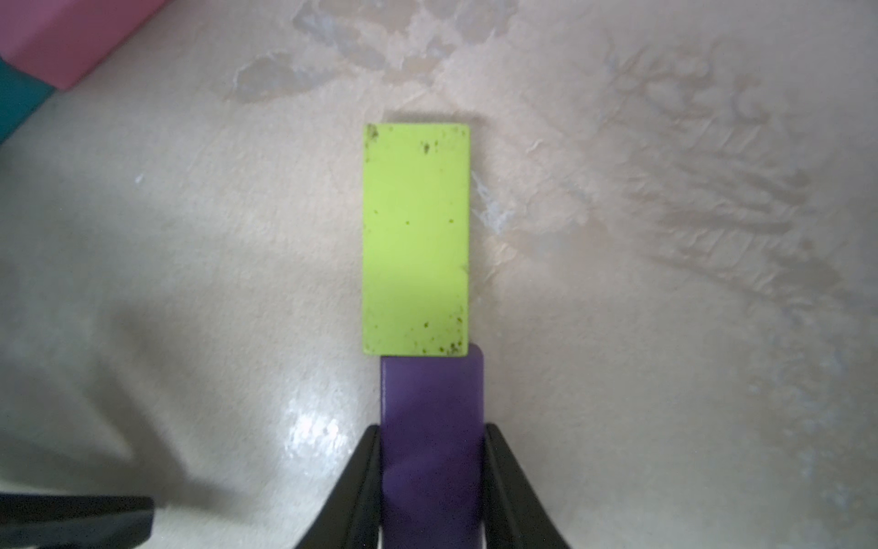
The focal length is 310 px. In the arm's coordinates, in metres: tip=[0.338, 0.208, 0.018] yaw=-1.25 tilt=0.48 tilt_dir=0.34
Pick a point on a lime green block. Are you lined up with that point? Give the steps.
Lime green block: pixel (414, 239)
Going straight down, the gripper lands at: (435, 448)
Gap right in the picture ≈ -0.005 m
Gap up in the picture ≈ 0.060 m
Picture right, in the arm's axes = (cos(yaw), sin(yaw)) = (cos(-1.25), sin(-1.25)) = (0.315, -0.949)
Picture up, in the arm's axes = (-sin(yaw), cos(yaw)) = (0.949, 0.315)
Move = gap right × picture right + gap up × picture up = -0.005 × (0.315, -0.949) + 0.060 × (0.949, 0.315) = (0.055, 0.024) m
Goal = tip + move = (0.338, 0.208) + (0.055, 0.024) = (0.393, 0.232) m
Length of the move = √(0.055² + 0.024²) = 0.060 m
Lined up (within 0.02 m)? 0.060 ≥ 0.02, so no
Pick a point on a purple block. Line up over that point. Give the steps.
Purple block: pixel (432, 395)
Going straight down, the gripper lands at: (435, 448)
Gap right in the picture ≈ 0.000 m
Gap up in the picture ≈ 0.018 m
Picture right, in the arm's axes = (cos(yaw), sin(yaw)) = (cos(-1.25), sin(-1.25)) = (0.315, -0.949)
Picture up, in the arm's axes = (-sin(yaw), cos(yaw)) = (0.949, 0.315)
Move = gap right × picture right + gap up × picture up = 0.000 × (0.315, -0.949) + 0.018 × (0.949, 0.315) = (0.017, 0.006) m
Goal = tip + move = (0.338, 0.208) + (0.017, 0.006) = (0.355, 0.214) m
Length of the move = √(0.017² + 0.006²) = 0.018 m
Lined up to begin with (within 0.02 m)? 0.018 < 0.02, so yes
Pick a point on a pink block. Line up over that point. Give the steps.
Pink block: pixel (72, 38)
Going straight down, the gripper lands at: (435, 448)
Gap right in the picture ≈ -0.110 m
Gap up in the picture ≈ 0.116 m
Picture right, in the arm's axes = (cos(yaw), sin(yaw)) = (cos(-1.25), sin(-1.25)) = (0.315, -0.949)
Picture up, in the arm's axes = (-sin(yaw), cos(yaw)) = (0.949, 0.315)
Move = gap right × picture right + gap up × picture up = -0.110 × (0.315, -0.949) + 0.116 × (0.949, 0.315) = (0.075, 0.141) m
Goal = tip + move = (0.338, 0.208) + (0.075, 0.141) = (0.413, 0.349) m
Length of the move = √(0.075² + 0.141²) = 0.160 m
Lined up to begin with (within 0.02 m)? 0.160 ≥ 0.02, so no
